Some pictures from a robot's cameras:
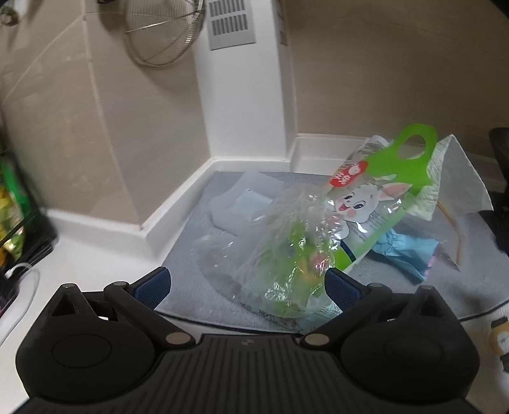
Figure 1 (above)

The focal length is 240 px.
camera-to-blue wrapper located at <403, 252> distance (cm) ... 22.2
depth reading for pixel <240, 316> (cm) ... 22.2
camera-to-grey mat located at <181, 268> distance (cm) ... 27.8
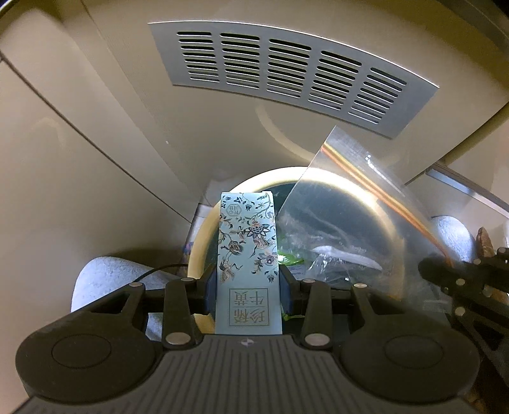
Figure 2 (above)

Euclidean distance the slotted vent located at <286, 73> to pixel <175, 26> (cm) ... 10.4
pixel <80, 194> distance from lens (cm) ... 26.2
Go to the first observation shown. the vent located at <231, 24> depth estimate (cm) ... 29.7
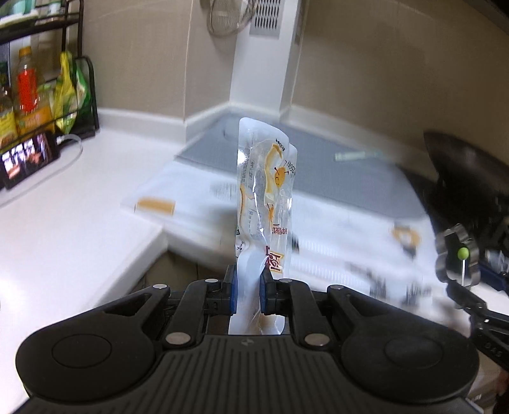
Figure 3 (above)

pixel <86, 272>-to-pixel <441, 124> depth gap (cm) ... 31.7
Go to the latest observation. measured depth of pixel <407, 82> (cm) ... 52.7
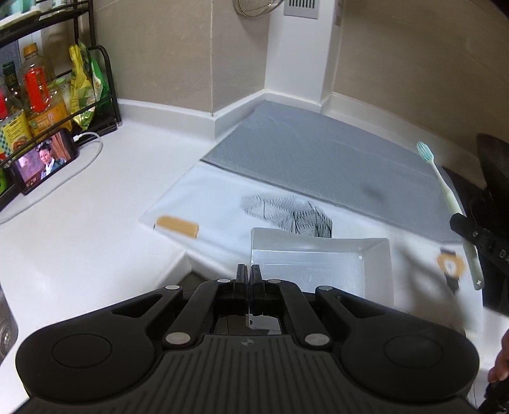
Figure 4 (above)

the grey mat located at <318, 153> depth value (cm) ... 43.7
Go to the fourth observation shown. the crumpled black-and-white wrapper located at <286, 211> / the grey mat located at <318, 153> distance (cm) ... 18.3
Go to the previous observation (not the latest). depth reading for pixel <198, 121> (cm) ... 49.9
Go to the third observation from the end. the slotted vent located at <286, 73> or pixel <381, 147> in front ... slotted vent located at <286, 73>
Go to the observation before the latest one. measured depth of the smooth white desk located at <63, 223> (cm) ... 28.1
